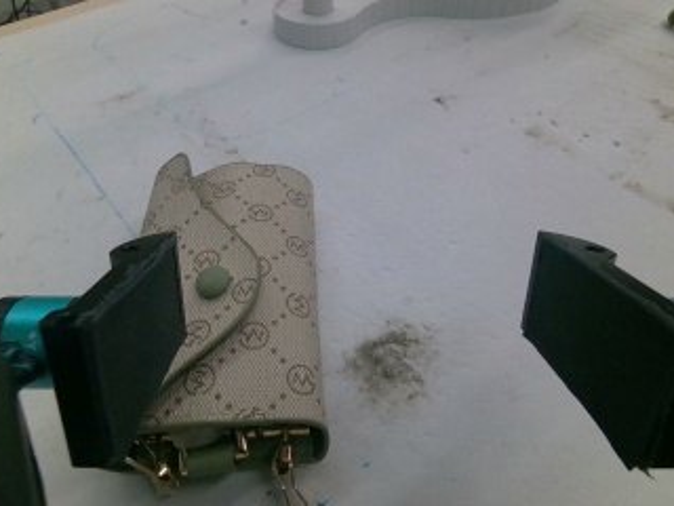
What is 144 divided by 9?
144 divided by 9 is 16.
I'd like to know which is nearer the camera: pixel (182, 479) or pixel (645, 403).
Going with pixel (645, 403).
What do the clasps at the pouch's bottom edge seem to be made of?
They seem to be made of gold-coloured metal.
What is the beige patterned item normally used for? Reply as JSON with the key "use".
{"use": "holding keys or other small items"}
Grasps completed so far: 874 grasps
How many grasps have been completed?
So far, 874 grasps have been completed.
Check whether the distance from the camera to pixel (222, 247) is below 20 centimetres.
yes
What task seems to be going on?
A gripper with open jaws seems to be about to pick up a small beige patterned pouch.
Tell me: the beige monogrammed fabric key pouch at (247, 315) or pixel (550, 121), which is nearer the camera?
The beige monogrammed fabric key pouch at (247, 315) is closer.
